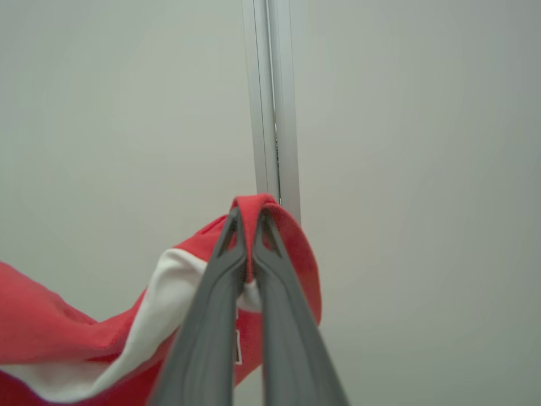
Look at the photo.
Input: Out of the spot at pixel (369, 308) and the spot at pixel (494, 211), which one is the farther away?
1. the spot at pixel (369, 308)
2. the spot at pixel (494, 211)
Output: 1
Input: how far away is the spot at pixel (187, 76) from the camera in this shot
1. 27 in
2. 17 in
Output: 2
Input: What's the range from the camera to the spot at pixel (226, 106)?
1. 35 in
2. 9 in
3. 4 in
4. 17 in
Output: 4
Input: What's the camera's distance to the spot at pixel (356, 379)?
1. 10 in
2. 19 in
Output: 2
